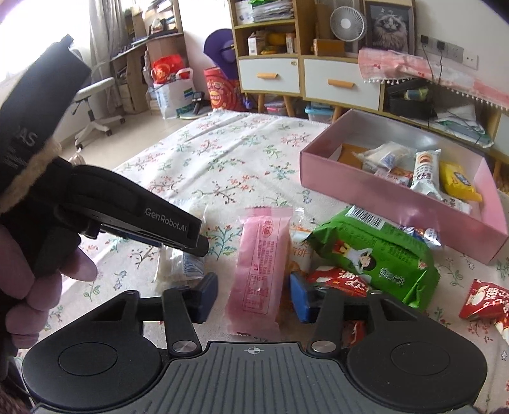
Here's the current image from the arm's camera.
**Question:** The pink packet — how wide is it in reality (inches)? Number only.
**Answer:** 1.2

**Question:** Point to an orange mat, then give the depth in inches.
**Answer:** orange mat not found

